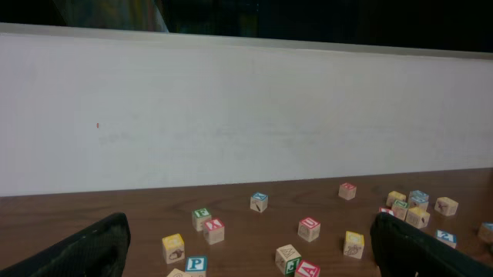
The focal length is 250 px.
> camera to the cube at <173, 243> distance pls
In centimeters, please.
Approximately 41.1 cm
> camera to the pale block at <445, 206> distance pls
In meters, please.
Approximately 0.575 m
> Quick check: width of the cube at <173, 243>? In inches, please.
Approximately 1.2 in
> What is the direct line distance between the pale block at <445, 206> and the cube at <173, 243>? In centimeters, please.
Approximately 60.4 cm
